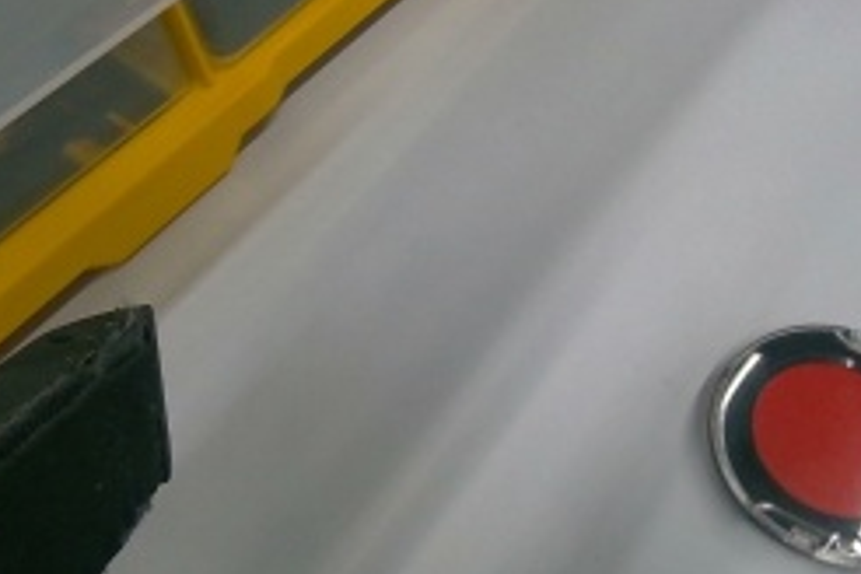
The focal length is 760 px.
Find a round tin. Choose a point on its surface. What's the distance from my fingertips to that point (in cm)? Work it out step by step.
Where the fingertips would meet: at (534, 334), depth ≈ 11.4 cm
Round tin: at (817, 390), depth ≈ 19.4 cm
Ahead = object depth − fingertip depth = 19.4 − 11.4 = 8.0 cm
Right of the fingertips ≈ 8.0 cm
Down from the fingertips ≈ 2.0 cm
Total distance = √(ahead² + right² + down²) = √(8.0² + 8.0² + 2.0²) = 11.5 cm
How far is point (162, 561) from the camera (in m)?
0.188
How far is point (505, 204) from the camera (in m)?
0.243
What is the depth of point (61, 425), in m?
0.067
